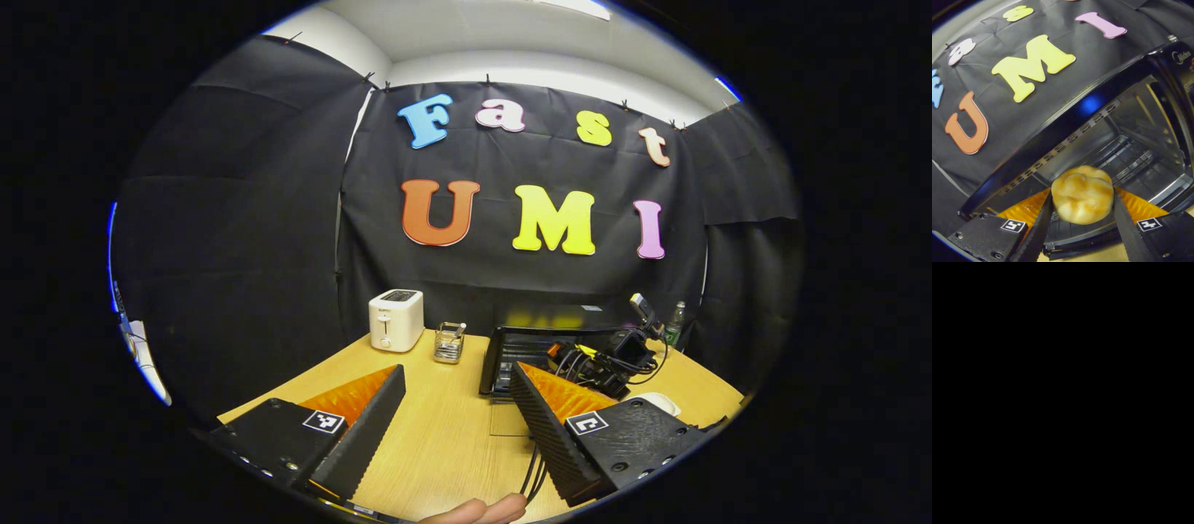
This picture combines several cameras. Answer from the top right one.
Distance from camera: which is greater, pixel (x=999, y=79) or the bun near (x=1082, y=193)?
pixel (x=999, y=79)
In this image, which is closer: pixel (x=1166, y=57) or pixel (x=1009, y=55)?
pixel (x=1166, y=57)
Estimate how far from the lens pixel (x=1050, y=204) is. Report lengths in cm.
10.9 centimetres
